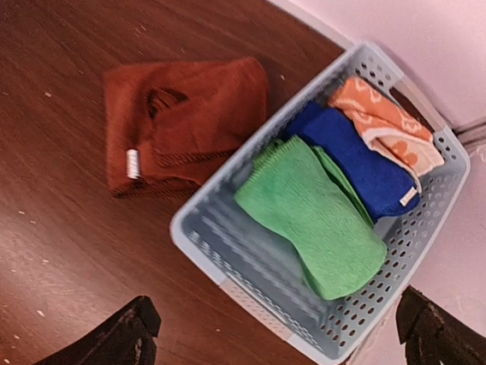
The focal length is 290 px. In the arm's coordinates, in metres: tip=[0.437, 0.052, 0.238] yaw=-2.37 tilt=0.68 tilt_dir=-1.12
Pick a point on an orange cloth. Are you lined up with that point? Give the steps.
Orange cloth: at (387, 128)
Spot straight below the gripper: (229, 257)
Gap right in the image: about 0.150 m
Gap up in the image: about 0.126 m
Image right, in the arm's axes = (cos(yaw), sin(yaw)) = (cos(-2.37), sin(-2.37)) = (-0.717, -0.697)
Image up, in the arm's axes = (-sin(yaw), cos(yaw)) = (0.697, -0.717)
Move = gap right * image right + gap up * image up = 0.150 * (-0.717, -0.697) + 0.126 * (0.697, -0.717) = (-0.020, -0.195) m
Goal = tip + move = (0.437, 0.052) + (-0.020, -0.195) = (0.417, -0.143) m
Distance to move = sqrt((-0.020)^2 + (-0.195)^2) = 0.196 m
Lined up (within 0.02 m)? 0.196 >= 0.02, so no
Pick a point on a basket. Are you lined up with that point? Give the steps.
Basket: at (246, 259)
Spot straight below the gripper: (229, 257)
Gap right in the image: about 0.020 m
Gap up in the image: about -0.003 m
Image right, in the arm's axes = (cos(yaw), sin(yaw)) = (cos(-2.37), sin(-2.37)) = (-0.717, -0.697)
Image up, in the arm's axes = (-sin(yaw), cos(yaw)) = (0.697, -0.717)
Move = gap right * image right + gap up * image up = 0.020 * (-0.717, -0.697) + (-0.003) * (0.697, -0.717) = (-0.016, -0.012) m
Goal = tip + move = (0.437, 0.052) + (-0.016, -0.012) = (0.421, 0.040) m
Distance to move = sqrt((-0.016)^2 + (-0.012)^2) = 0.02000 m
Lined up (within 0.02 m)? 0.02000 >= 0.02, so no
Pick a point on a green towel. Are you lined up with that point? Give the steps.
Green towel: at (290, 194)
Spot straight below the gripper: (229, 257)
Gap right in the image: about 0.050 m
Gap up in the image: about 0.062 m
Image right, in the arm's axes = (cos(yaw), sin(yaw)) = (cos(-2.37), sin(-2.37)) = (-0.717, -0.697)
Image up, in the arm's axes = (-sin(yaw), cos(yaw)) = (0.697, -0.717)
Move = gap right * image right + gap up * image up = 0.050 * (-0.717, -0.697) + 0.062 * (0.697, -0.717) = (0.007, -0.079) m
Goal = tip + move = (0.437, 0.052) + (0.007, -0.079) = (0.444, -0.027) m
Distance to move = sqrt(0.007^2 + (-0.079)^2) = 0.079 m
Lined up (within 0.02 m)? 0.079 >= 0.02, so no
